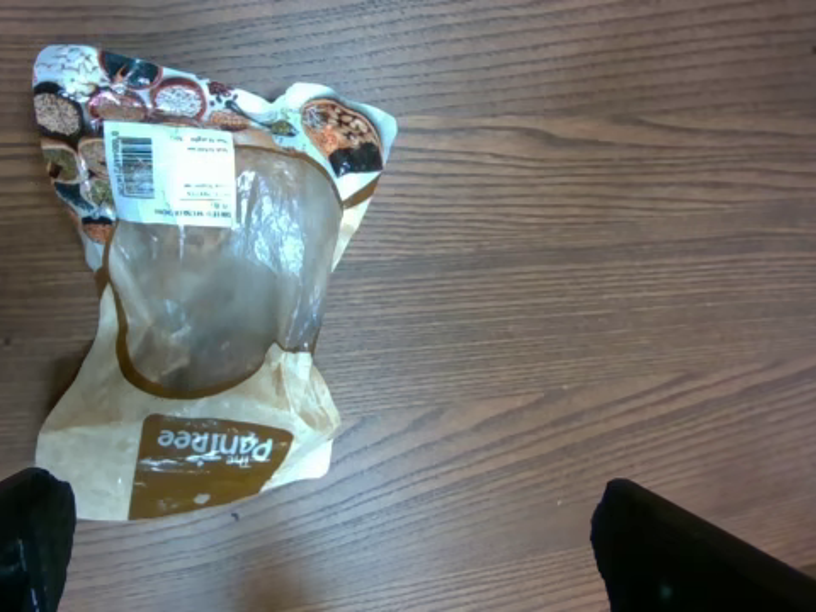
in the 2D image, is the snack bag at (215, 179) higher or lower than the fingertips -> higher
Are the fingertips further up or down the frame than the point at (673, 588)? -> up
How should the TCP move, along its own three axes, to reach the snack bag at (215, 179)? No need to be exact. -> left by 0.04 metres / up by 0.02 metres / forward by 0.15 metres
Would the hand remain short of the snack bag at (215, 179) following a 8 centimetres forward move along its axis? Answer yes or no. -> yes
